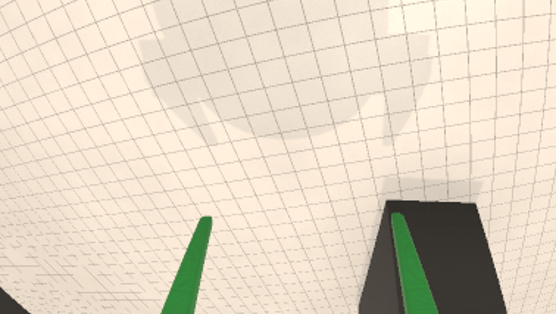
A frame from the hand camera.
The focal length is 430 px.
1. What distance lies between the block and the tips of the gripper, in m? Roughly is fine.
0.06
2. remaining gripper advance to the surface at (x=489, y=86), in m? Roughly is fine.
0.03
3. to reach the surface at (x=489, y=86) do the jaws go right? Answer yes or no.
yes
